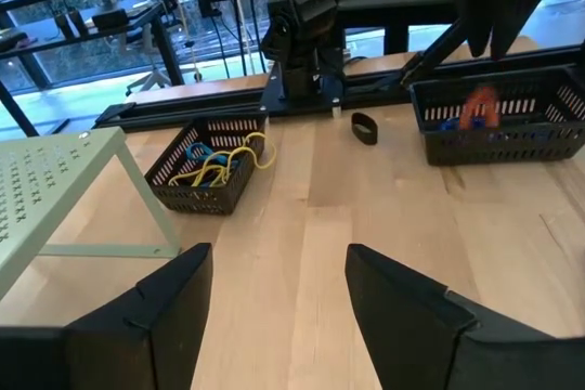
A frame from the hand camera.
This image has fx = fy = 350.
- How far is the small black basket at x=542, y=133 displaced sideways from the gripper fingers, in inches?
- right by 10.7in
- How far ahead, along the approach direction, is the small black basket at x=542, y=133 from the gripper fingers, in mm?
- 236mm
